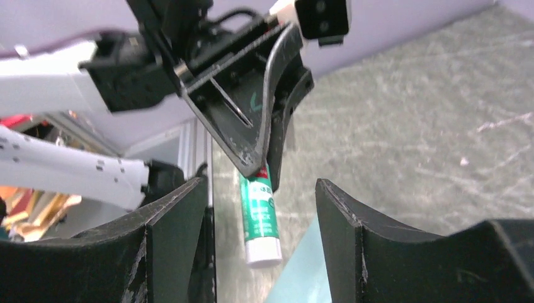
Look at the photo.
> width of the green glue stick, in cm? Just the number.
1.8
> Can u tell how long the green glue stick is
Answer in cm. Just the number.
4.9
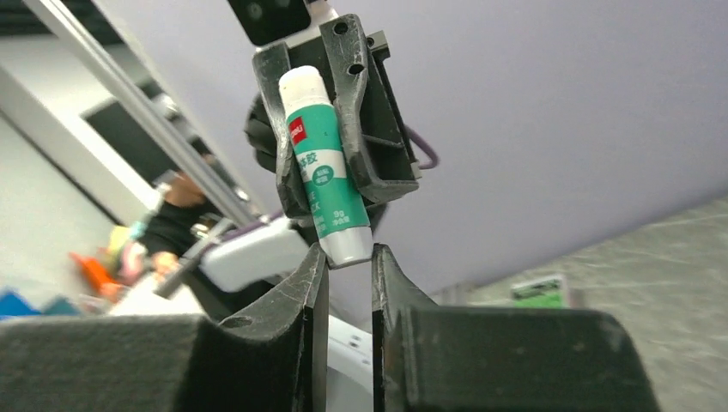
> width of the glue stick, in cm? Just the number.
1.6
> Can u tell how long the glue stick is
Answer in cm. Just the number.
7.7
